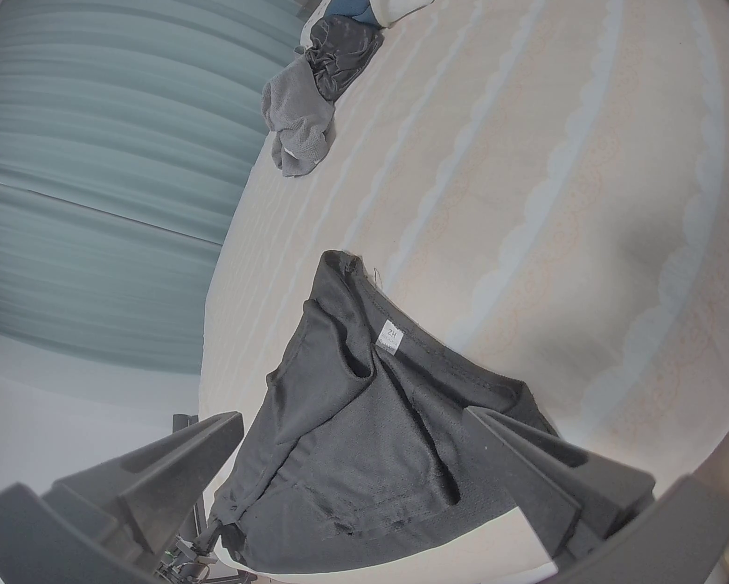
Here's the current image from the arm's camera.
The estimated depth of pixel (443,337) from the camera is 14 centimetres.
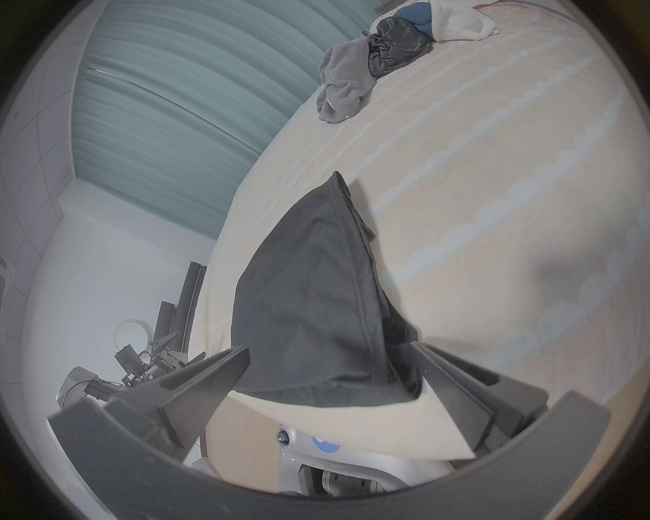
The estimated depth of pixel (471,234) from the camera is 9 centimetres.
